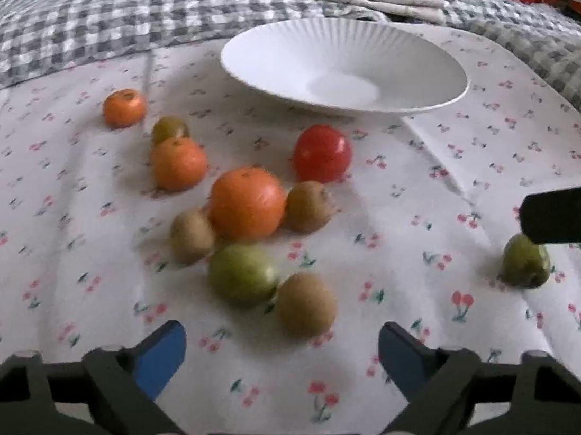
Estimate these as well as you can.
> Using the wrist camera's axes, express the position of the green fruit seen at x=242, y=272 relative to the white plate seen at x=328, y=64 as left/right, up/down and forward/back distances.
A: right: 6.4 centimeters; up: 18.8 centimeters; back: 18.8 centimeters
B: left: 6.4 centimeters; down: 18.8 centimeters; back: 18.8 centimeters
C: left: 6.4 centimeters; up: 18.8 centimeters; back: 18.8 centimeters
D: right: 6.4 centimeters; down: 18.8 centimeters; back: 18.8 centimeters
B
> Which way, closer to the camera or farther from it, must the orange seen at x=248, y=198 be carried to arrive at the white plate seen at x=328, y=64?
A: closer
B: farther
B
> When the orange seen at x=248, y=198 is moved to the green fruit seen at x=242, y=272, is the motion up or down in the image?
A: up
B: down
B
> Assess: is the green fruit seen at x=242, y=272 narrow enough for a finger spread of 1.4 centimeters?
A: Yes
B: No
B
